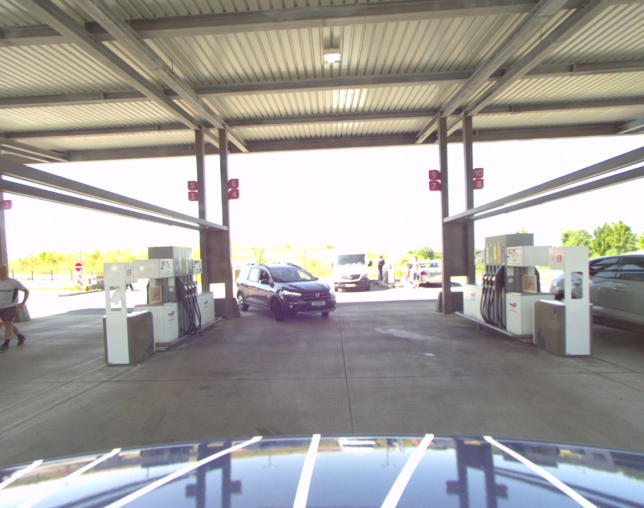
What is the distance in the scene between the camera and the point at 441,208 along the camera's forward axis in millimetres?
9428

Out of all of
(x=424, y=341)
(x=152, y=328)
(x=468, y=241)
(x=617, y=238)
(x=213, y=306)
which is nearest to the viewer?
(x=152, y=328)

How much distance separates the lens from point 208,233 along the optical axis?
847 cm

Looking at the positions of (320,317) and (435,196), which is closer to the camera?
(435,196)

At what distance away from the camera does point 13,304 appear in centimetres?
680

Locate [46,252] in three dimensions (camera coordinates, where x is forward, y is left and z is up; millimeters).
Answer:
(53133, 44643, 231)

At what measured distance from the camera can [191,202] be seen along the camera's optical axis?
9.53 metres

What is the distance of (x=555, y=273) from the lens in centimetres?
508

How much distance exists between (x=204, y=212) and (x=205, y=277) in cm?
186

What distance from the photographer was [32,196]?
3.38 m

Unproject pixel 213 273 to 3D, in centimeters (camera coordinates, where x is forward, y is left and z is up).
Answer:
(979, 322, -60)

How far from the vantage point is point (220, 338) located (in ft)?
25.3

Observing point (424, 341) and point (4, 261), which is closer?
point (424, 341)

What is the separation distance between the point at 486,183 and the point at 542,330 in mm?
5325

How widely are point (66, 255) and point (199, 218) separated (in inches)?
2292

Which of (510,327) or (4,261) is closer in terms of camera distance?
(510,327)

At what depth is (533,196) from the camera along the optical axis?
5.21 metres

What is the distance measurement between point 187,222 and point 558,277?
6757mm

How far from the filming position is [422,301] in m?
13.5

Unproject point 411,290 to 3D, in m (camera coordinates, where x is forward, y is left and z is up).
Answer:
(18.09, -4.83, -2.04)

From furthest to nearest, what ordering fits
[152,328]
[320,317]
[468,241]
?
[320,317] → [468,241] → [152,328]

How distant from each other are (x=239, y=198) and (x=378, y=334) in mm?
5549

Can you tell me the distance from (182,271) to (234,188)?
3.42 m
